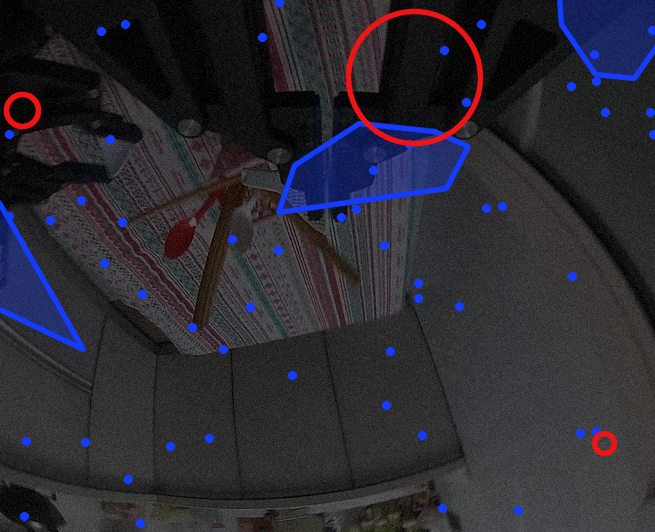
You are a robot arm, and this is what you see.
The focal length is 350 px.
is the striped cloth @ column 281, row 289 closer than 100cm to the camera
yes

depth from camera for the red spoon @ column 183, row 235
~24.5cm

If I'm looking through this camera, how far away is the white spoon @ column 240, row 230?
~28.7cm

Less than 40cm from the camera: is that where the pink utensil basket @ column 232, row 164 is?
yes

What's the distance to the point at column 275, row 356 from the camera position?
~111.8cm

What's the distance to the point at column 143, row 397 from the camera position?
~100.6cm

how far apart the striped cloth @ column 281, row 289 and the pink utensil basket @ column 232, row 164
~33.0cm

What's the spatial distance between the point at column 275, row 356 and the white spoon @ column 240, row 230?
~92.3cm

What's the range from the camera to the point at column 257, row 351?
~114.3cm

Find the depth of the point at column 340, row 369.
~103.7cm

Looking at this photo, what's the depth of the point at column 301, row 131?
~7.0cm

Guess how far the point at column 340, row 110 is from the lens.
~6.4cm

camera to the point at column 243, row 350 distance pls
~116.0cm

